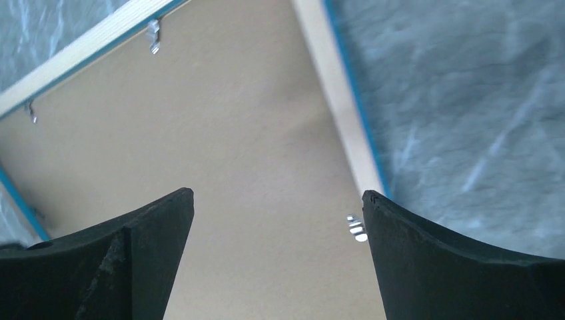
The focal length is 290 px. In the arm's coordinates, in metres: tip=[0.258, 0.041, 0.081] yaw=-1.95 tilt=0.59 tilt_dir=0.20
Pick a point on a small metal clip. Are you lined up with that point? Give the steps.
Small metal clip: at (28, 109)
Spot straight below the gripper: (314, 148)
Offset right in the image: about -0.311 m
Offset up in the image: about 0.008 m
Image right, in the arm's axes = (cos(yaw), sin(yaw)) = (cos(-1.95), sin(-1.95)) = (-0.370, -0.929)
Image up, in the arm's axes = (-sin(yaw), cos(yaw)) = (0.929, -0.370)
Move = offset right * image right + offset up * image up = -0.311 * (-0.370, -0.929) + 0.008 * (0.929, -0.370) = (0.123, 0.286) m
Goal = tip + move = (0.258, 0.041) + (0.123, 0.286) = (0.381, 0.327) m
Distance to move = sqrt(0.123^2 + 0.286^2) = 0.311 m
Lined up (within 0.02 m)? 0.311 >= 0.02, so no
